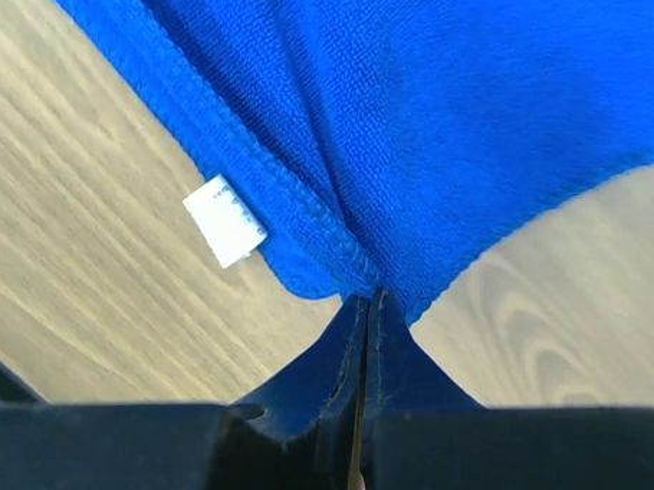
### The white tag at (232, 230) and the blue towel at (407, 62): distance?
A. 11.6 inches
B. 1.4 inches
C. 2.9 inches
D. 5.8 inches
C

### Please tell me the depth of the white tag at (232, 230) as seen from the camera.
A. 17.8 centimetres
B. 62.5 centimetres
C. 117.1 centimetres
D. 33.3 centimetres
A

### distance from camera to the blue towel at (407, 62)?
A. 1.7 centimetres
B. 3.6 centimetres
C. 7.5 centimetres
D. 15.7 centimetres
D

